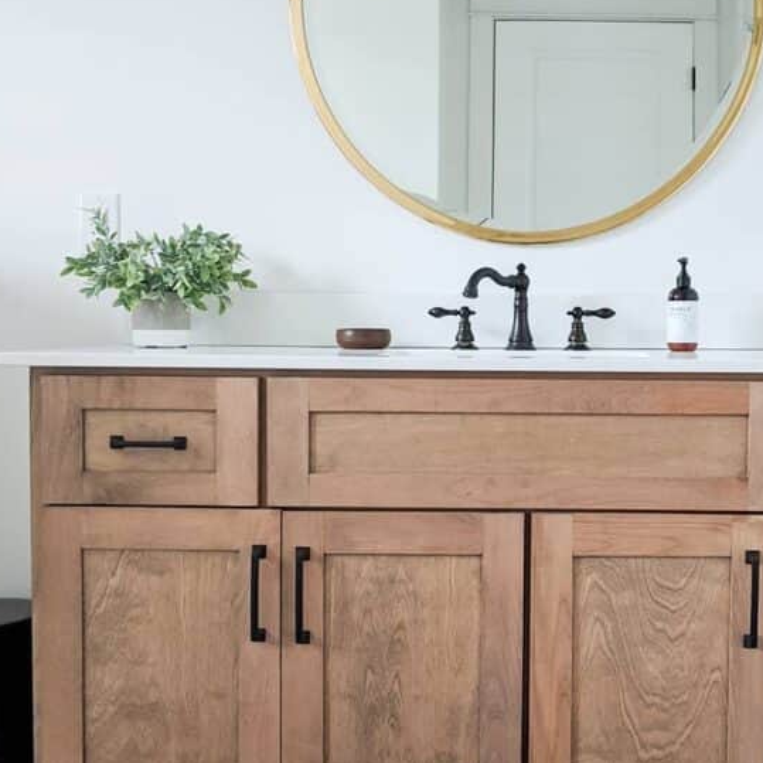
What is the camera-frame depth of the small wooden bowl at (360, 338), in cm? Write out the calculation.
Opposite edges: (335, 338), (391, 338)
Physical size across the view ≈ 10.4 cm
Size in pixels = 391 - 335 = 56 px
Focal length ≈ 1100 px
Distance = focal length * physical size / size in pixels = 1100 * 10.4 / 56 = 204.3 cm
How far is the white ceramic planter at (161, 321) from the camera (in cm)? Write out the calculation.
Opposite edges: (130, 323), (191, 323)
Physical size across the view ≈ 11.7 cm
Size in pixels = 191 - 130 = 61 px
Distance = focal length * physical size / size in pixels = 1100 * 11.7 / 61 = 211.0 cm
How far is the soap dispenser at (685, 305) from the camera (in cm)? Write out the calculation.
Opposite edges: (683, 257), (682, 352)
Physical size across the view ≈ 18.3 cm
Size in pixels = sqrt((683 - 682)^2 + (352 - 257)^2) = 95 px
Distance = focal length * physical size / size in pixels = 1100 * 18.3 / 95 = 211.9 cm
